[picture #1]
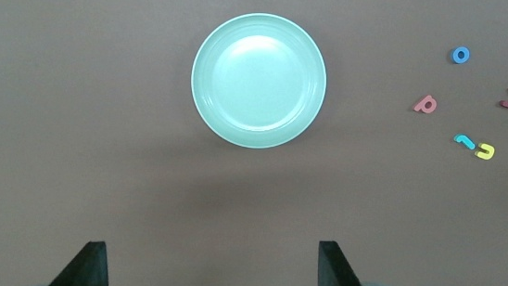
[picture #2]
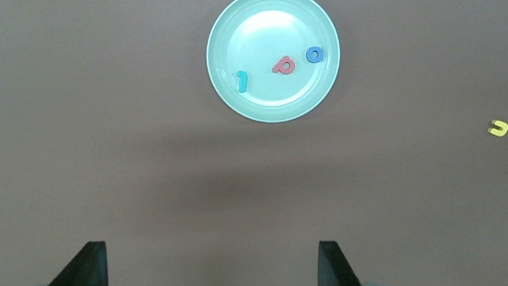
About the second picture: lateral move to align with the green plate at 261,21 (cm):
right by 4.8
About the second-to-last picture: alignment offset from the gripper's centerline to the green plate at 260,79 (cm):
right by 4.5, up by 8.0
